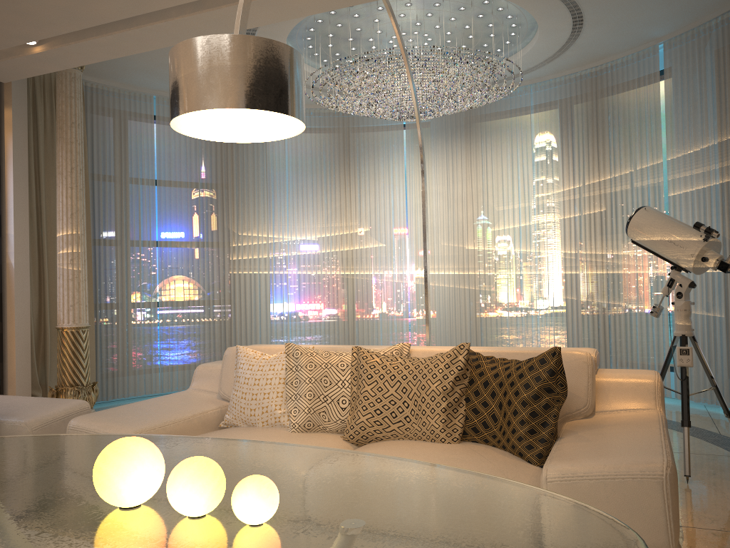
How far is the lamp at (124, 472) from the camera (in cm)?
133.5
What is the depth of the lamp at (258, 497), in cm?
121.1
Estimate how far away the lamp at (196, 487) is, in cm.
126.6
